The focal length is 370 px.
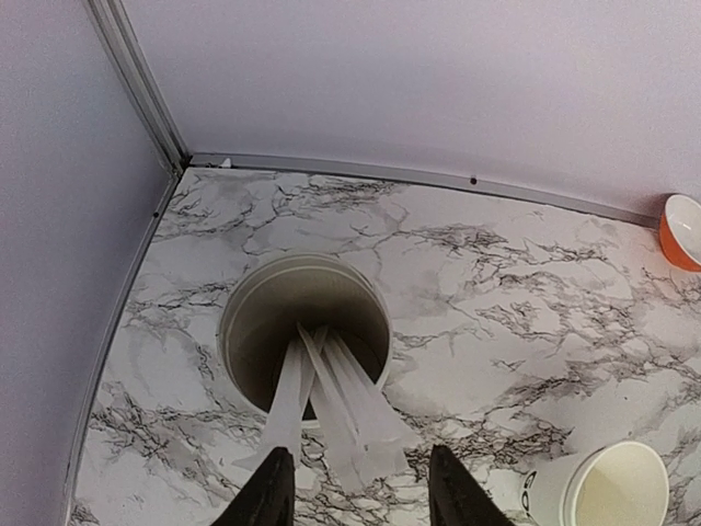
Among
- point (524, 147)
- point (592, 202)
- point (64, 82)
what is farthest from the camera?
point (592, 202)

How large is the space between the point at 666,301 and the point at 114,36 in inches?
29.82

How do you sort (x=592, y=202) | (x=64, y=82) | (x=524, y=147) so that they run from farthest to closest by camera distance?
(x=592, y=202) > (x=524, y=147) > (x=64, y=82)

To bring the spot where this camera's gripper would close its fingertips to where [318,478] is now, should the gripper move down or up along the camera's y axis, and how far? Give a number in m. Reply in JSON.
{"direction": "down", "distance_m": 0.136}

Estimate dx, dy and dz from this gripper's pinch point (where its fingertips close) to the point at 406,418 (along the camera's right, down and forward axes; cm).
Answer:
(4.5, 8.4, 23.1)

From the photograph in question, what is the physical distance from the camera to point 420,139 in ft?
1.41

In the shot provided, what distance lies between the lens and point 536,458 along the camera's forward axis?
0.976 ft

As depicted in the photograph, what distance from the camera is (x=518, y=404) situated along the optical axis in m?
0.32

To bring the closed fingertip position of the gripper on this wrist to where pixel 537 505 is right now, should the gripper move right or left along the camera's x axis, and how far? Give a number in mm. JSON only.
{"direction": "right", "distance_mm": 143}

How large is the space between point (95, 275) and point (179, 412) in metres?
0.21

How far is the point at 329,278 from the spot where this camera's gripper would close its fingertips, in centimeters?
16.3

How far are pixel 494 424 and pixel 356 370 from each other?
7.49 inches

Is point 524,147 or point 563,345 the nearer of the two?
point 563,345

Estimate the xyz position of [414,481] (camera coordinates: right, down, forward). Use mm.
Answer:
(52, 192, 296)

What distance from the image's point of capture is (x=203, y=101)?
0.42m

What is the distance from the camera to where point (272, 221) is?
43.1 cm

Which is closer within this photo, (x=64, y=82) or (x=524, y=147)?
(x=64, y=82)

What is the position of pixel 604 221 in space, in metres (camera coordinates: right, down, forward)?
(0.334, -0.065, 0.422)

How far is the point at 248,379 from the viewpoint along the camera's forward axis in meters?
0.22

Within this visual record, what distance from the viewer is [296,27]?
0.32m

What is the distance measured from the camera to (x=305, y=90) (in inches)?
15.49

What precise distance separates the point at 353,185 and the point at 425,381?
25.0 centimetres

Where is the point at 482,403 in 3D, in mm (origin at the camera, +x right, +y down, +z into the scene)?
(121, 128, 327)

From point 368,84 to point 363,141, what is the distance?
8.8cm

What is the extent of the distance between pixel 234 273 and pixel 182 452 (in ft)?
0.66

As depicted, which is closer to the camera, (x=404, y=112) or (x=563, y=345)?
(x=563, y=345)

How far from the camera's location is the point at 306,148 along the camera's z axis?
477 millimetres
